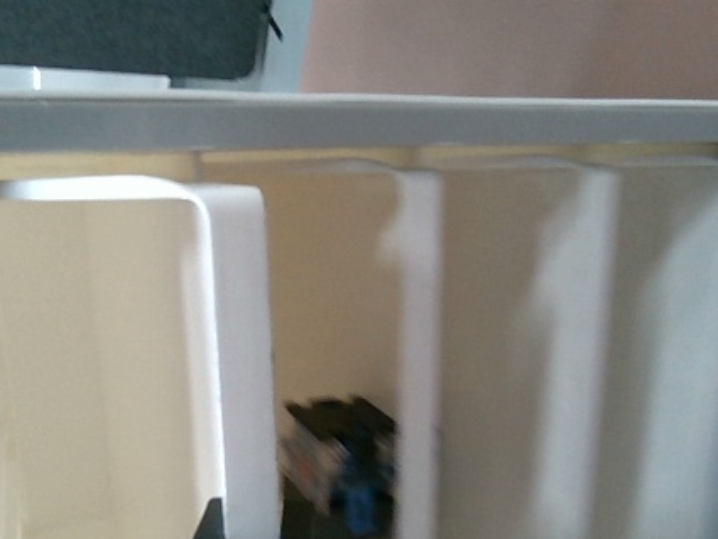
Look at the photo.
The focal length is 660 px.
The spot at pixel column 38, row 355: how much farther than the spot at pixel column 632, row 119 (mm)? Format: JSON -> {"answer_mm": 79}
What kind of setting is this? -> It looks like an indoor space, with a pinkish surface and a dark grey panel beyond the grey bar.
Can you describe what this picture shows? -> It is a blurry close-up of a row of pale, open compartments with white edges under a grey bar, with a dark and blue cluttered object inside one of them.
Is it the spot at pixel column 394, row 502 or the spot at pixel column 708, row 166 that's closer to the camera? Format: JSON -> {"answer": "spot at pixel column 394, row 502"}
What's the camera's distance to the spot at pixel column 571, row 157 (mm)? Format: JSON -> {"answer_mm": 216}
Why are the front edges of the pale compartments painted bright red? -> They aren't red; the front edges are white.
